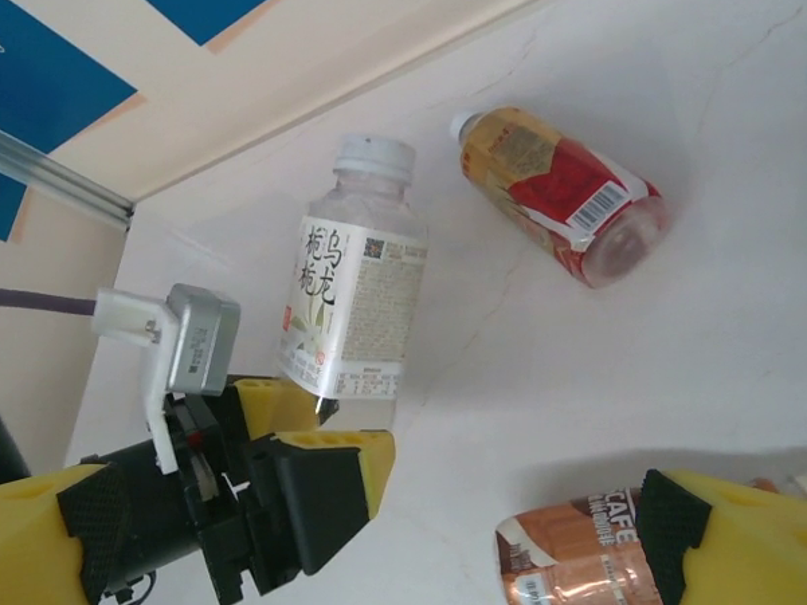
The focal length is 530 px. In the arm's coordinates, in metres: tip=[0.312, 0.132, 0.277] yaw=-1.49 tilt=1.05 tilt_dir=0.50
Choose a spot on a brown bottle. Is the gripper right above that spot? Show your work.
Brown bottle: pixel (579, 566)
Going straight down, the gripper lands at: (654, 537)
Offset right in the image ≈ -0.026 m
Offset up in the image ≈ -0.014 m
Image right, in the arm's axes = (cos(yaw), sin(yaw)) = (cos(-1.49), sin(-1.49)) = (0.081, -0.997)
Image up, in the arm's axes = (-sin(yaw), cos(yaw)) = (0.997, 0.081)
Move = offset right * image right + offset up * image up = -0.026 * (0.081, -0.997) + (-0.014) * (0.997, 0.081) = (-0.016, 0.025) m
Target = tip + move = (0.312, 0.132) + (-0.016, 0.025) = (0.296, 0.157) m
Length of the move = sqrt((-0.016)^2 + 0.025^2) = 0.030 m
Lined up (within 0.02 m)? 0.030 >= 0.02, so no
